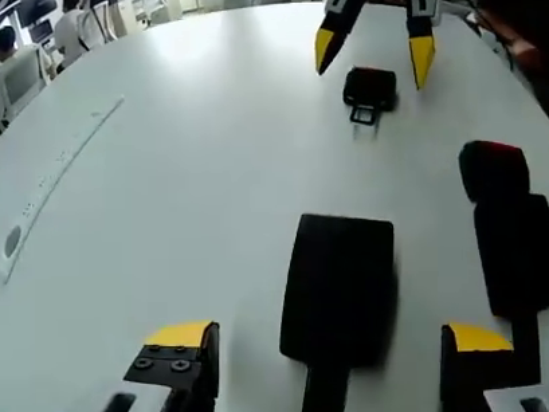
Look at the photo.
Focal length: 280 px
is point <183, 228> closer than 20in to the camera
Yes.
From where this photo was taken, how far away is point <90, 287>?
Approximately 6.8in.
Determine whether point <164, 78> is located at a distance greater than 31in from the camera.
No.
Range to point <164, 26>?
Approximately 24.8in.
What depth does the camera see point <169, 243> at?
Approximately 7.3in.
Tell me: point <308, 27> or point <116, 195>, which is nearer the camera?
Point <116, 195>.
